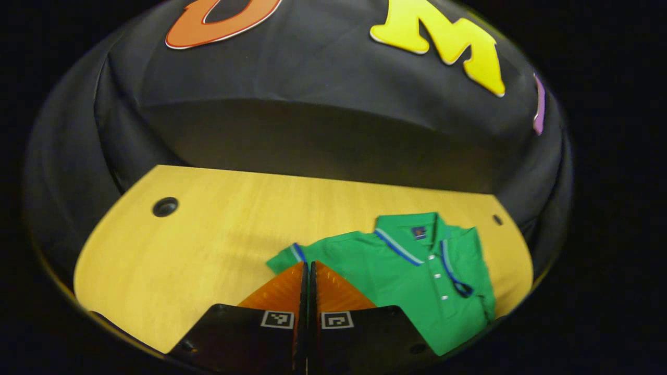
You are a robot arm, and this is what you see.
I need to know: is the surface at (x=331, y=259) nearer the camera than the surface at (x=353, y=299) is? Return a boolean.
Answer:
False
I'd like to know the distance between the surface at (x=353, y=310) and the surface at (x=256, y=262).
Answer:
Approximately 175 millimeters.
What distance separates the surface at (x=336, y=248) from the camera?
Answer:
Roughly 228 millimeters from the viewpoint.
